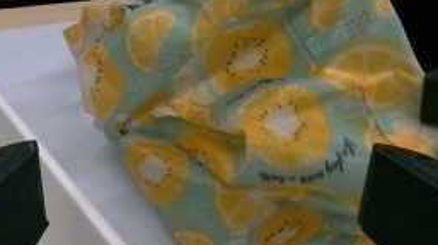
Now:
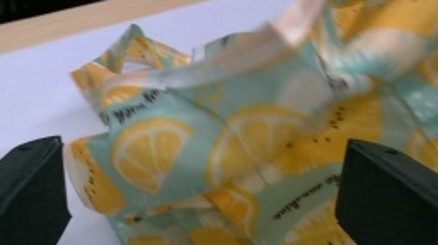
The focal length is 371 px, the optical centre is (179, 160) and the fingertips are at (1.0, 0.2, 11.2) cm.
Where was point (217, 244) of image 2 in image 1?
[195, 141]
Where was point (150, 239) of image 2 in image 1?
[145, 144]
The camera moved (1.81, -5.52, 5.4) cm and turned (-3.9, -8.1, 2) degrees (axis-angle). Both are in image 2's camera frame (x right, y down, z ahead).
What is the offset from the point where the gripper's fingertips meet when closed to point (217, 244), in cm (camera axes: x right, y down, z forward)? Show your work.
In image 1: (195, 141)
Lens distortion: small
With the camera's turn undone = (195, 141) rotated by (3.9, 8.1, -2) degrees = (247, 114)
Parallax in y = 114 − 244 = -130 px
Pixels from centre = 114 − 160 = -46 px
Depth = (focal length × move down − pixels from centre × move ahead) ÷ parallax = (371 × (-5.52) − (-46) × 5.4) ÷ (-130) = (-2047.92 − (-248.4)) ÷ (-130) = -1799.52 ÷ (-130) = 13.8 cm
Right of the camera = (x − centre x) × depth ÷ focal length = (217 − 179) × 13.8 ÷ 371 = 1.4 cm
Down from the camera = (y − centre y) × depth ÷ focal length = (244 − 160) × 13.8 ÷ 371 = 3.1 cm
From the fingertips = (right, down, depth) − fingertips = (1.4, 3.1, 13.8) − (1.0, 0.2, 11.2) = (0.4, 2.9, 2.6) cm
Would closing now pinch that exact spot? no
